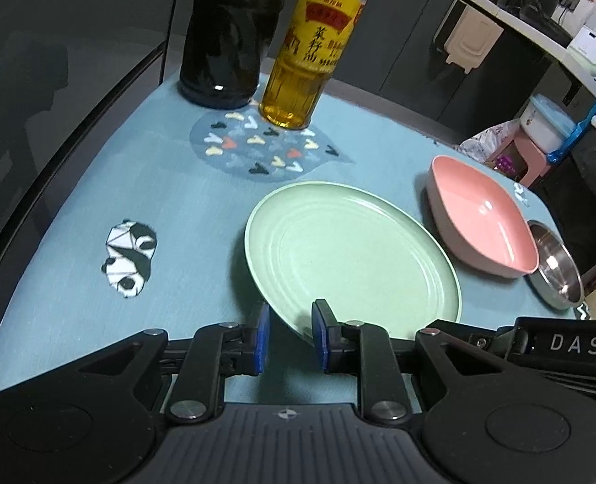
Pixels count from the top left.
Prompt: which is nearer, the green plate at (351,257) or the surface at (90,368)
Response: The surface at (90,368).

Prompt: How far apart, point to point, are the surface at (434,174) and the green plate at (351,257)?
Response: 13.9 cm.

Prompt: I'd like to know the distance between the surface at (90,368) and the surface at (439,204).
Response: 27.0 cm.

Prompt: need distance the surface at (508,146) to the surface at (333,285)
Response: 117.0 cm.

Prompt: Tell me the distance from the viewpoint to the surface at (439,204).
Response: 27.0 cm.

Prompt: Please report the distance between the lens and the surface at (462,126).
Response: 143.4 cm.

